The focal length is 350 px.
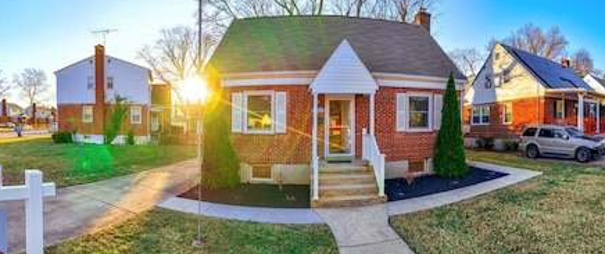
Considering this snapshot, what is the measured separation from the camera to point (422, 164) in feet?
43.3

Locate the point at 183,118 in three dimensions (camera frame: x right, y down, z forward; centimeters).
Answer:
(-1302, -93, 3719)

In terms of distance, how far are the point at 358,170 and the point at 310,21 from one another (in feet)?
21.8

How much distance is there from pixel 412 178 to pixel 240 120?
6.19 metres

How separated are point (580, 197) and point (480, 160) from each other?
25.2 feet

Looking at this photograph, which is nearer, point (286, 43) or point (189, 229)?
point (189, 229)

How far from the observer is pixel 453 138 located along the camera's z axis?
12486mm

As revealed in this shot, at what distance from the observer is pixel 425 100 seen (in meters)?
13.3

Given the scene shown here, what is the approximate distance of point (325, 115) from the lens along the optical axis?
11821 mm

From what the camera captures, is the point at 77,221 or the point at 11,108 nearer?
the point at 77,221

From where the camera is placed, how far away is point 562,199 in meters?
9.51

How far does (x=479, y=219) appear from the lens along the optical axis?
789 centimetres

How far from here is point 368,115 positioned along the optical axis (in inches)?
473

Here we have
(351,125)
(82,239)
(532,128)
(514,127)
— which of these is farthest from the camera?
(514,127)

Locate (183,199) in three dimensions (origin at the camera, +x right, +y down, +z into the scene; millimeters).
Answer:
(-3227, 1945, 9251)

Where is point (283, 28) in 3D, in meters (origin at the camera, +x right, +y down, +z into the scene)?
(-0.80, -3.98, 14.04)

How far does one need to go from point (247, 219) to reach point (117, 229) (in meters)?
2.65

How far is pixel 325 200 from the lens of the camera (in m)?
9.07

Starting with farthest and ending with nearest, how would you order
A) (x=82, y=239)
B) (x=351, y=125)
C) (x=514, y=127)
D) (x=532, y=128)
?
(x=514, y=127) > (x=532, y=128) > (x=351, y=125) > (x=82, y=239)

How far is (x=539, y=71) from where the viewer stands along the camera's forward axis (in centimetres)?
2502

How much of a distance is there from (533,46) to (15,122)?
87.6 metres

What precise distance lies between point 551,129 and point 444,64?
787 cm

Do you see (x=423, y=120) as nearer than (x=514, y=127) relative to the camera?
Yes
